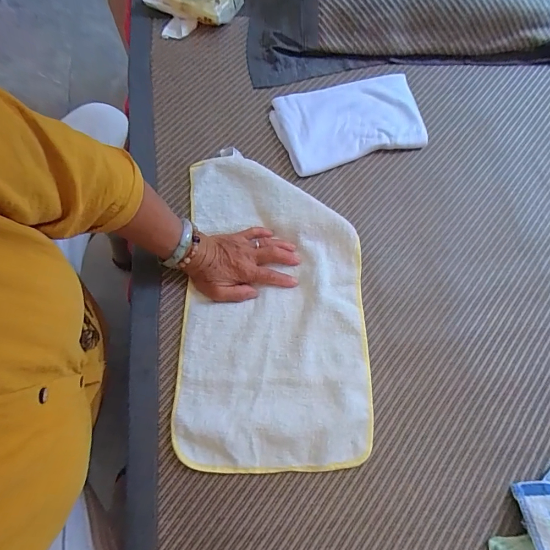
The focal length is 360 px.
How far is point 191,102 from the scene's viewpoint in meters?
0.625

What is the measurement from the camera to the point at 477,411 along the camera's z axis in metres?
0.481

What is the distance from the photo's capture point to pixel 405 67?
0.672 meters

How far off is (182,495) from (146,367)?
16.2 cm

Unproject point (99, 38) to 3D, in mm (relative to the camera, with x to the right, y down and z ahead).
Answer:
(-620, -834, 1264)

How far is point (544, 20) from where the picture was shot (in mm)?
658

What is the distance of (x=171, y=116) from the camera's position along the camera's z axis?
0.616m

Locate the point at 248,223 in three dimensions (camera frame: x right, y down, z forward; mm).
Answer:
(-41, -81, 556)

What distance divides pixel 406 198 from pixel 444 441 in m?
0.364

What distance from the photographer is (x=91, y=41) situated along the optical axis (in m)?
1.266

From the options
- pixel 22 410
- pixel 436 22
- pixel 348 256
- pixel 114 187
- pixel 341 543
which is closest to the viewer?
pixel 22 410

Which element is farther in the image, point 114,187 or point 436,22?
point 436,22

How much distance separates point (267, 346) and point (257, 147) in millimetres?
335

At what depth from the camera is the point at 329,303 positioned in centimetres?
50.2

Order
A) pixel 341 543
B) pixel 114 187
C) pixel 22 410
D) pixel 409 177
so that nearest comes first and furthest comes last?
pixel 22 410 → pixel 114 187 → pixel 341 543 → pixel 409 177

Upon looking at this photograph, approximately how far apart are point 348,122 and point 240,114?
0.187 metres

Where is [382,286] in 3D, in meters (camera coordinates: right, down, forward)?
(0.161, 0.018, 0.537)

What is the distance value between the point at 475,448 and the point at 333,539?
215 millimetres

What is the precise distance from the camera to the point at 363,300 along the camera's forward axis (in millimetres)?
525

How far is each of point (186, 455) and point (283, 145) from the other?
0.483 meters

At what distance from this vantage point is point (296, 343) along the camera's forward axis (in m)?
0.490

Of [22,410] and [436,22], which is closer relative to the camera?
[22,410]

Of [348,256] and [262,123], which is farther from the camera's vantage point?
[262,123]
